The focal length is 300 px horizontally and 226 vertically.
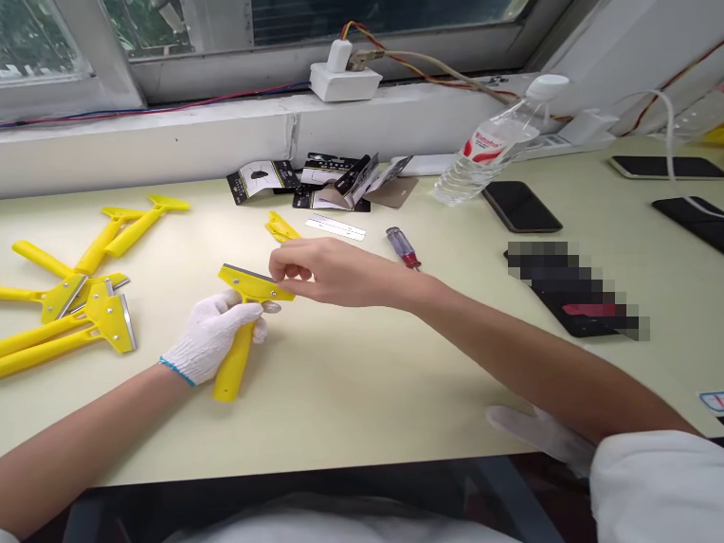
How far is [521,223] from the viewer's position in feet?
1.92

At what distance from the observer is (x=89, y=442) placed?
0.22m

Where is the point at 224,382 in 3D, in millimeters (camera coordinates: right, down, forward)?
(-144, 162, 304)

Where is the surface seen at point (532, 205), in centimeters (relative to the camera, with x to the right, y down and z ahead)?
(25.5, -14.2, 61.2)

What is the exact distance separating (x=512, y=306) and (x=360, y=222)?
9.99 inches

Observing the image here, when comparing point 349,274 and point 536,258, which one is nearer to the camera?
point 349,274

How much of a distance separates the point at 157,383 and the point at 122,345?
0.347ft

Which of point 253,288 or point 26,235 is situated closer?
point 253,288

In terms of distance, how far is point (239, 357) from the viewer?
315 millimetres

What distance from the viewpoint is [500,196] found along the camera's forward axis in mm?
617

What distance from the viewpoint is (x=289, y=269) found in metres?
0.33

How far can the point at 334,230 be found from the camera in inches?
20.00

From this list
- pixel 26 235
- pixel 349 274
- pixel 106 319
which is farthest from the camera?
pixel 26 235

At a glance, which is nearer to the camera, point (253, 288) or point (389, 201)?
point (253, 288)

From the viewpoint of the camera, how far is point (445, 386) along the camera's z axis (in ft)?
1.29

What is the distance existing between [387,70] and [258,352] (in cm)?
65.1

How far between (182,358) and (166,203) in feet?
1.20

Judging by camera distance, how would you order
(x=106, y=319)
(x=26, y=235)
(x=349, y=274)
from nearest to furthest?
(x=349, y=274), (x=106, y=319), (x=26, y=235)

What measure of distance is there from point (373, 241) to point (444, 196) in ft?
0.62

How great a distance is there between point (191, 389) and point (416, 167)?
61.3 centimetres

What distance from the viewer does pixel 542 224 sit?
0.59 m

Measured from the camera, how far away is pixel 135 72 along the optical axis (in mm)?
388

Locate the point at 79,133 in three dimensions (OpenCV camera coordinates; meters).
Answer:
(-0.443, -0.303, 0.363)
